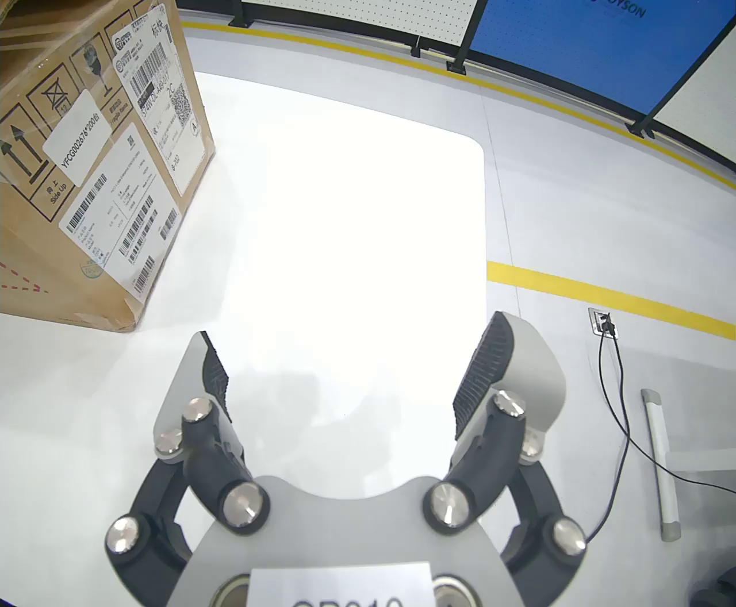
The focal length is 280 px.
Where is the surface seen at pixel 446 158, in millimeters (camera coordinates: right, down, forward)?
(120, -195, 374)

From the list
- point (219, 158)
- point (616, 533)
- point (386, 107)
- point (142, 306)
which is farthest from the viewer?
point (386, 107)

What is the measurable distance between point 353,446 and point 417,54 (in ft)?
8.06

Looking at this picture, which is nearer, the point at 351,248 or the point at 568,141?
the point at 351,248

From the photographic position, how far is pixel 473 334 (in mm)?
266

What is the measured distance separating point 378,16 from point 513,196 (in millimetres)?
1538

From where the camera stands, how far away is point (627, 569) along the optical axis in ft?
2.18

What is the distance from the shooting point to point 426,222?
0.32 m

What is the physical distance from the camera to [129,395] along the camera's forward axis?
206 millimetres

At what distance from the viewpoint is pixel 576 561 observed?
0.184 feet

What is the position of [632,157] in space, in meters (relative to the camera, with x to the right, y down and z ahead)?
(1.841, -0.959, 1.688)

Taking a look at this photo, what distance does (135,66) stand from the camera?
17.5 centimetres

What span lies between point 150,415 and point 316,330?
138 mm

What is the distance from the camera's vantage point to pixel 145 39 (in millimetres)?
176

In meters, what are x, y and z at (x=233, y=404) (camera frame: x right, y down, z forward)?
(-0.097, 0.081, 0.213)

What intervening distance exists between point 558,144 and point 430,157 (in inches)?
71.99

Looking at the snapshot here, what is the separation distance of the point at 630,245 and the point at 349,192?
1694mm

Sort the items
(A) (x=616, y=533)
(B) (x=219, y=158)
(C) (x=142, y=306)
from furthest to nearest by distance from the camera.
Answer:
(A) (x=616, y=533) > (B) (x=219, y=158) > (C) (x=142, y=306)

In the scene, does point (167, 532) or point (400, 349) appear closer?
point (167, 532)

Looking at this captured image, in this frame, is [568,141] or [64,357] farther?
[568,141]

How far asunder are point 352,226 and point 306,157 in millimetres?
117

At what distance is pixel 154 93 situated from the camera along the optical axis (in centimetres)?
20.0

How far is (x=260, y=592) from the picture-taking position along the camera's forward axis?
0.04 metres
